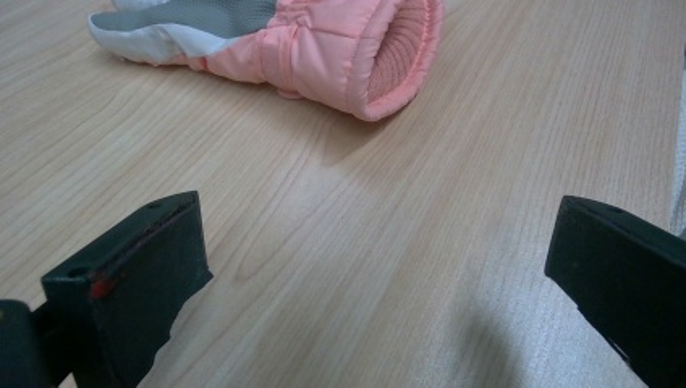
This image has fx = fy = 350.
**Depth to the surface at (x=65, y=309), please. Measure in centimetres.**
Its depth is about 5.5 cm.

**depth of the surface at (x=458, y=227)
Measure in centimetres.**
It's roughly 13.3 cm from the lens.

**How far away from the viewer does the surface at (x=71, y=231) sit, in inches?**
Roughly 5.6 in from the viewpoint.

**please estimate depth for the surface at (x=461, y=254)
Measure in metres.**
That's 0.126 m.

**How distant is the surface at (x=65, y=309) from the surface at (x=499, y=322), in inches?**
Best guess: 4.4 in.

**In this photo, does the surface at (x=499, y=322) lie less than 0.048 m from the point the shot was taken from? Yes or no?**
No.

